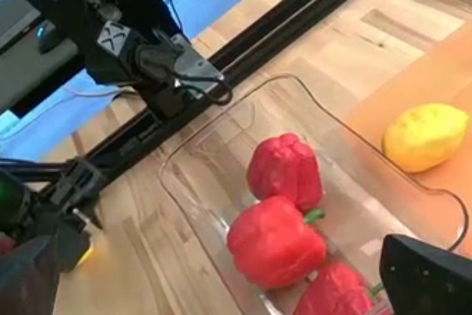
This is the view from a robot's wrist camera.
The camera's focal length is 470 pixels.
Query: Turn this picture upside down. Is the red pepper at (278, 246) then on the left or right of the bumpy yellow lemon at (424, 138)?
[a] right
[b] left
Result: [a] right
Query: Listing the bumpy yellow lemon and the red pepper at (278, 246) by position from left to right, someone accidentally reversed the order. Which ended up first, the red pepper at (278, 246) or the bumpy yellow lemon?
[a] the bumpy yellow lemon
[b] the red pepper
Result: [a] the bumpy yellow lemon
